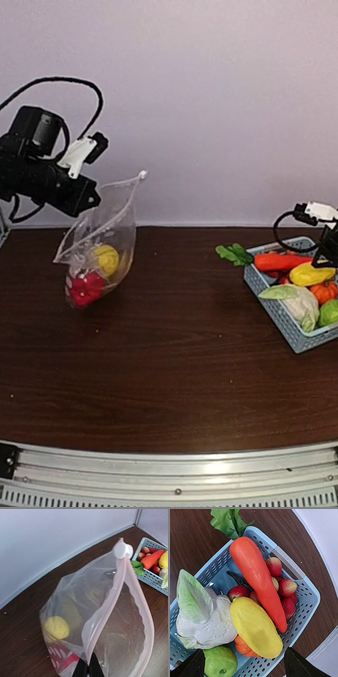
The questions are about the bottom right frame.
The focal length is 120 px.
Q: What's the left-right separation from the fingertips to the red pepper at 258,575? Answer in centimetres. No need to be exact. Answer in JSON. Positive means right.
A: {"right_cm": 2}
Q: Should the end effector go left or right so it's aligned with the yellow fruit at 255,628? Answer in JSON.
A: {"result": "right"}
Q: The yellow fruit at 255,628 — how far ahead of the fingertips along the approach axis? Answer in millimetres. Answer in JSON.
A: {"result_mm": 62}
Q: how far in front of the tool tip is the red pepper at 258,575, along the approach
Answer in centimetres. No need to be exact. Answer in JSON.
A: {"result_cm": 11}
